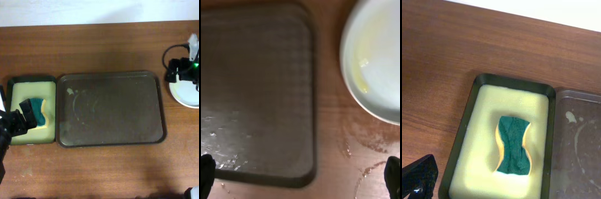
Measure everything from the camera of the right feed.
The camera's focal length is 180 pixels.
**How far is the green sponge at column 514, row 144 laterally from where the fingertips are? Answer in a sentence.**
Seen from the wrist camera, the green sponge at column 514, row 144 is offset from the fingertips by 2.5 centimetres left.

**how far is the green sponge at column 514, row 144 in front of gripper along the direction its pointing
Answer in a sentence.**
Depth-wise, along the approach, the green sponge at column 514, row 144 lies in front of the fingers by 21.2 centimetres.

